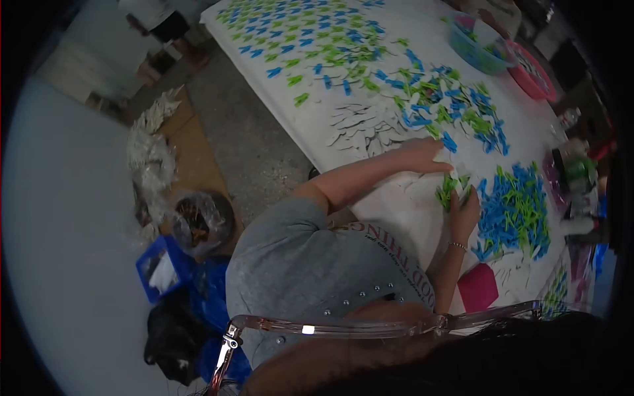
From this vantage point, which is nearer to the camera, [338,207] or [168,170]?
[338,207]

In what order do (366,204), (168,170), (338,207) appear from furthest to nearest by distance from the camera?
(168,170)
(366,204)
(338,207)

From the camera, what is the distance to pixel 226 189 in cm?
137.2

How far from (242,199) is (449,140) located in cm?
124.2

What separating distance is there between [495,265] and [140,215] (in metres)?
2.366

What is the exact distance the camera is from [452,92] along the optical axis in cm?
41.5

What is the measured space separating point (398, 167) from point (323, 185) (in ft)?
0.502

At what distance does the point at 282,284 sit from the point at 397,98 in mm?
534

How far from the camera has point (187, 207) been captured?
1286mm

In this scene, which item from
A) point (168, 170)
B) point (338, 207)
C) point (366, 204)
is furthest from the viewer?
point (168, 170)

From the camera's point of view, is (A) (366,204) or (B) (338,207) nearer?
(B) (338,207)

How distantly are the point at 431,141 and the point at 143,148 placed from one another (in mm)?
2483

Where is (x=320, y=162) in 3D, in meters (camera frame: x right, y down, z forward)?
(0.020, -0.106, 0.523)

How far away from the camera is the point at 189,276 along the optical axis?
3.620 feet

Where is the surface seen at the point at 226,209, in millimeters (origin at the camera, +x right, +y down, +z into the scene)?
(-548, 41, 1211)

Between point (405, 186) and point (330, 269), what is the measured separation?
336 millimetres

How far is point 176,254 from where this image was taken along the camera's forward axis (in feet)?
3.859

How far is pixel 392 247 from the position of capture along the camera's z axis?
0.286m

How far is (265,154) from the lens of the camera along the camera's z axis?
4.368 ft

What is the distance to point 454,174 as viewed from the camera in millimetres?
412

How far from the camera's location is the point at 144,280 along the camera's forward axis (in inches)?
45.49

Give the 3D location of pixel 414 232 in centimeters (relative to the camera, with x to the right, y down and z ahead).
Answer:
(24.1, 6.8, 43.6)
